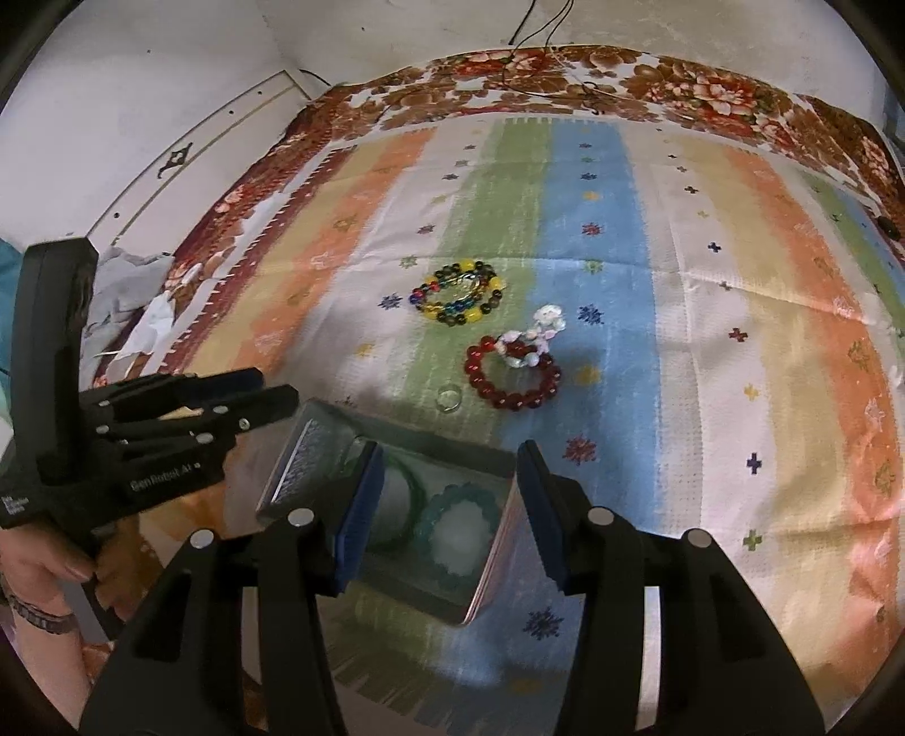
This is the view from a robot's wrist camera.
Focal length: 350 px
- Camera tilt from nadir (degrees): 33
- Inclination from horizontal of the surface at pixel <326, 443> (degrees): 87
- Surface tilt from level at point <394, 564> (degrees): 4
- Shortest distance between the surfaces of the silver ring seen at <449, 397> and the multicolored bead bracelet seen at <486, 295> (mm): 61
